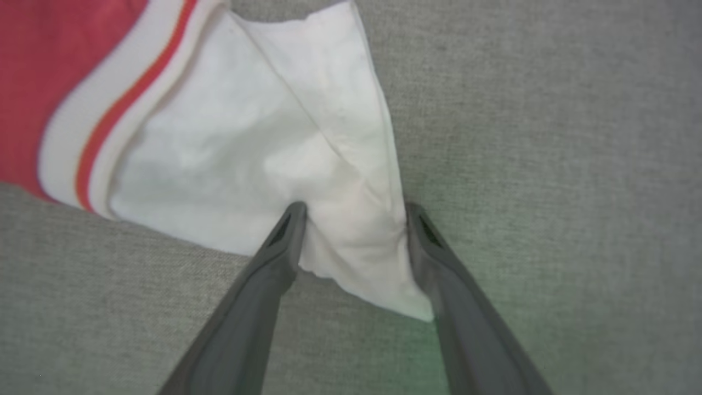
Query: Check: the spot at (200,185) nearer than 5.9 cm to camera?
(1) No (2) Yes
Result: (1) No
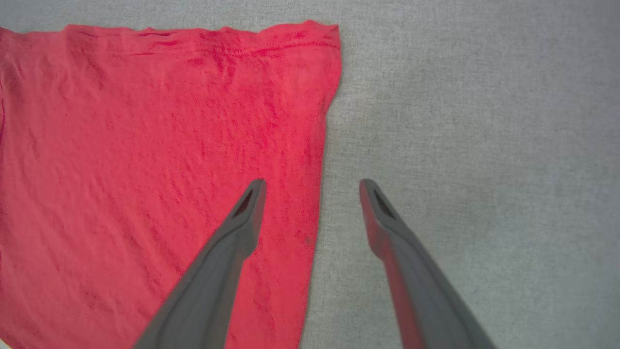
Query: Check: the spot at (567,144) nearer than 11 cm to camera?
(1) No (2) Yes
Result: (1) No
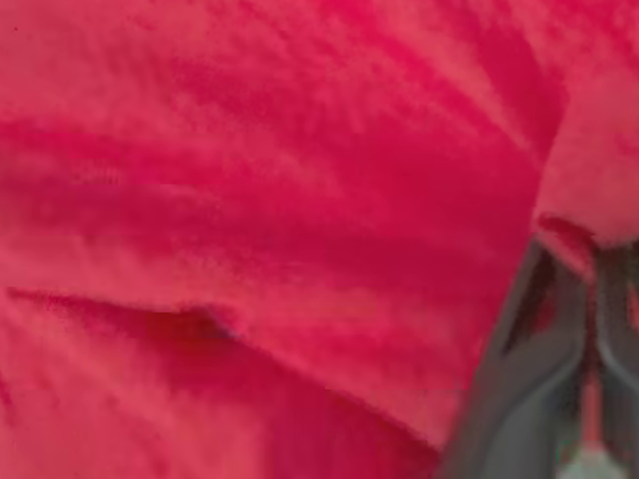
Query: Check: the spot at (159,72) nearer than 34 cm to camera?
(1) Yes (2) No
Result: (1) Yes
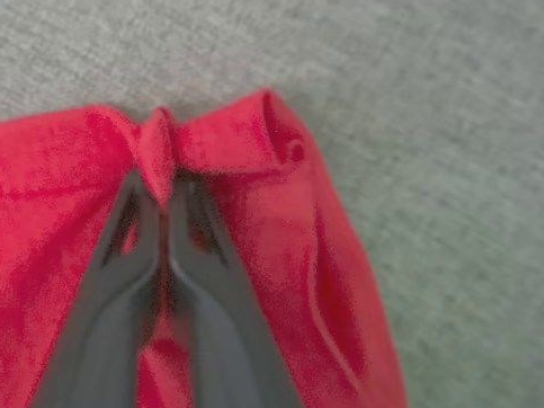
Query: Check: the spot at (41,348) nearer than 20 cm to camera?
(1) Yes (2) No
Result: (1) Yes
